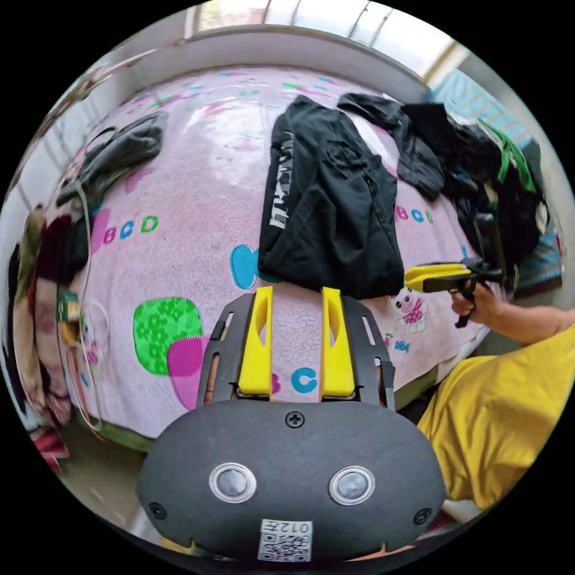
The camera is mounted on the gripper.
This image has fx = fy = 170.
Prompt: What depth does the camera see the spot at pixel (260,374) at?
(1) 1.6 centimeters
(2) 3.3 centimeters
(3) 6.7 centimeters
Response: 3

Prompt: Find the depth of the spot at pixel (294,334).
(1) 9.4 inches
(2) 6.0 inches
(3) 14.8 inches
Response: 1

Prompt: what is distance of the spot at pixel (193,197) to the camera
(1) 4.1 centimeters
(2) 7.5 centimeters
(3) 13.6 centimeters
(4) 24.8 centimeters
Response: 4

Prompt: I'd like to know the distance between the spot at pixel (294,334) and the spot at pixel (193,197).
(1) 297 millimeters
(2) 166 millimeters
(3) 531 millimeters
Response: 1

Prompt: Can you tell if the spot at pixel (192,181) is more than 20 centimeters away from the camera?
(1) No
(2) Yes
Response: 2

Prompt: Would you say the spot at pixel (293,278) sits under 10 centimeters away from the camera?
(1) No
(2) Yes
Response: 1

